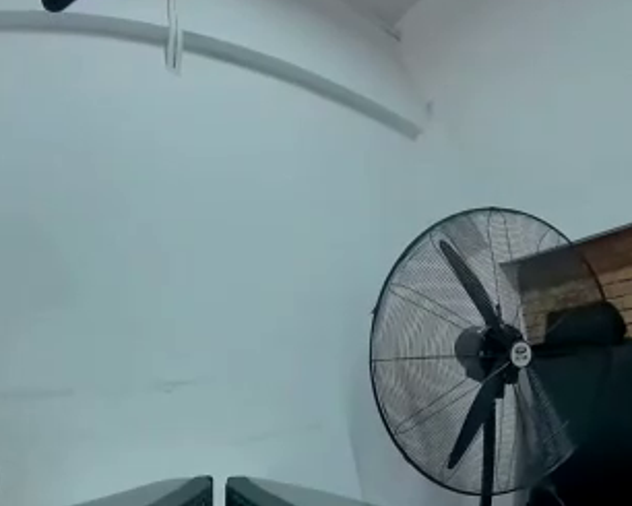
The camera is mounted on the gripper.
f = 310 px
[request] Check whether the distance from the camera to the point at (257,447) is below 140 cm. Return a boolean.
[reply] True
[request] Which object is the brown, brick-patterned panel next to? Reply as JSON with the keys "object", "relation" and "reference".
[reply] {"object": "brown brick-patterned panel", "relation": "next to", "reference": "fan"}
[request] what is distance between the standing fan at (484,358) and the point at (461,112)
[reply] ~124.6 cm.
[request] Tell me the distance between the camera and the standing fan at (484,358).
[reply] ~79.6 cm.
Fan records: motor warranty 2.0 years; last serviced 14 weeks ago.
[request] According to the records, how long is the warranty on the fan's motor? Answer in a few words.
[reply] 2.0 years
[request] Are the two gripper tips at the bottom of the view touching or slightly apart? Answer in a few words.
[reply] Slightly apart
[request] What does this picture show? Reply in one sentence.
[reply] A large black fan on a pole stands near a dark object with a brownish panel, in front of plain pale walls, with a long curved strip overhead and two gripper tips at the bottom edge.
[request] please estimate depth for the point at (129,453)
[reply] ~45.6 cm.
